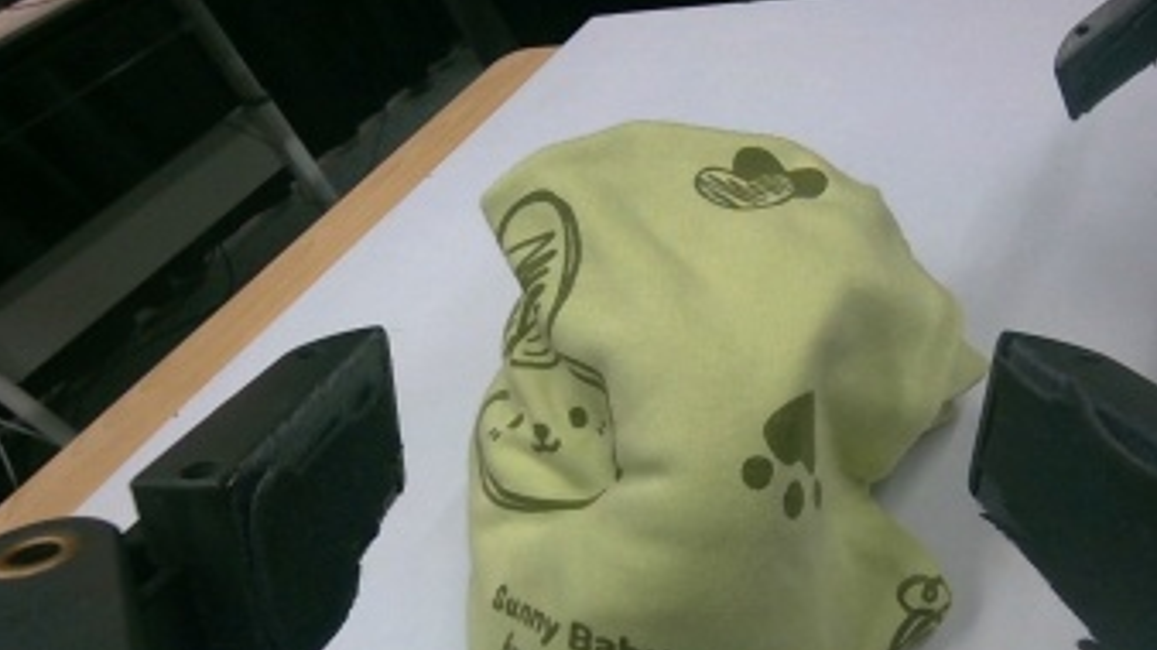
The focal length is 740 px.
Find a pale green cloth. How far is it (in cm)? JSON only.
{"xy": [703, 586], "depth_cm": 15.1}
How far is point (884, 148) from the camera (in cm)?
33.5
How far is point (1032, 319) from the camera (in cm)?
24.3
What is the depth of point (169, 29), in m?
1.50
